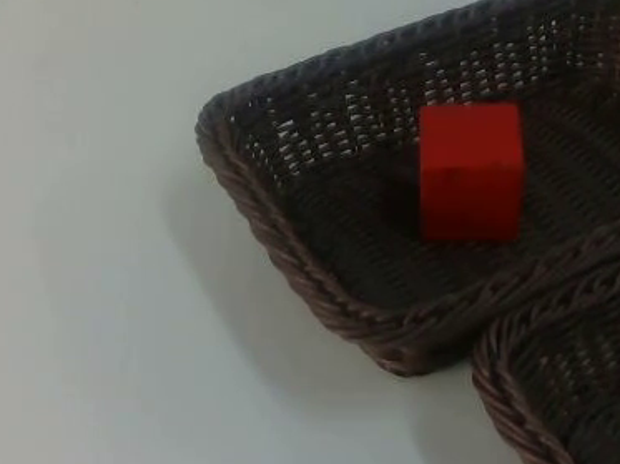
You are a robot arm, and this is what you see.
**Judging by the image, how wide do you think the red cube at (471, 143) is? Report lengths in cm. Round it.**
The breadth of the red cube at (471, 143) is about 5 cm.

